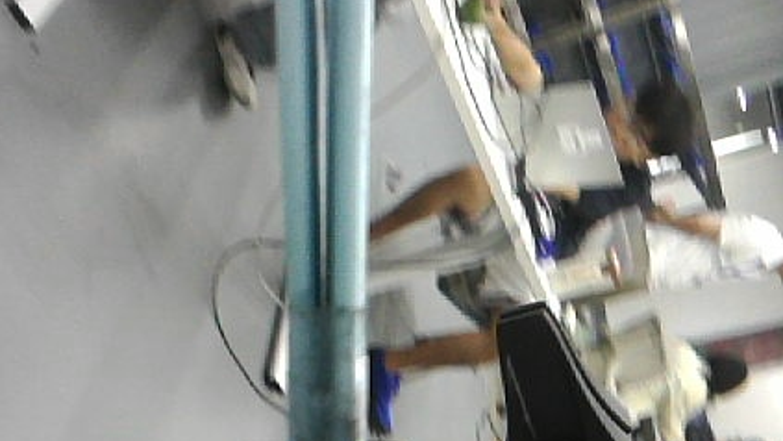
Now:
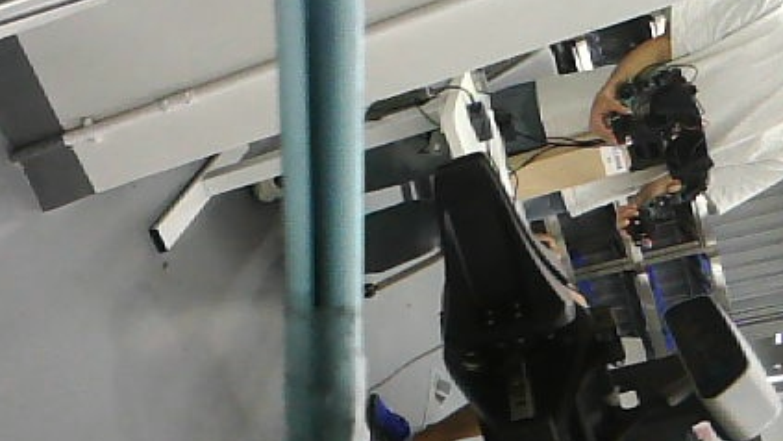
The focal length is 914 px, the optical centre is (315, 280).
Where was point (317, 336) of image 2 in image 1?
moved
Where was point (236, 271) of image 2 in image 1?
[132, 56]
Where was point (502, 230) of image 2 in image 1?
moved
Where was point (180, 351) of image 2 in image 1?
[69, 150]
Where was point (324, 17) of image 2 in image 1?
moved
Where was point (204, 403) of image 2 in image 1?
[108, 207]
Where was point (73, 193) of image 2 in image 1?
out of view
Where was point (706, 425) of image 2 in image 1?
moved
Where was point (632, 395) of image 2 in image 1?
moved
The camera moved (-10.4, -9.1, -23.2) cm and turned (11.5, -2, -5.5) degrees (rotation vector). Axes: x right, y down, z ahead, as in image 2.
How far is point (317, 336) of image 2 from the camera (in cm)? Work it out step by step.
Match in image 1: it moved, so can't triangulate
Depth ≈ 10.4 cm
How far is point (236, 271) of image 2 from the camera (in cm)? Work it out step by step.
Match in image 1: (132, 56)
Lens distortion: small
Without the rotation = (132, 56) rotated by (-11.5, 2, 5.5) degrees = (183, 230)
Shift in x = 183 - 236 = -53 px
Pixels from centre = 183 - 315 = -132 px
Depth = (focal length * move right - pixels from centre * move ahead) / shift = (914 * (-10.4) - (-132) * (-23.2)) / (-53) = (-9505.6 - 3062.4) / (-53) = -12568 / (-53) = 237.1 cm
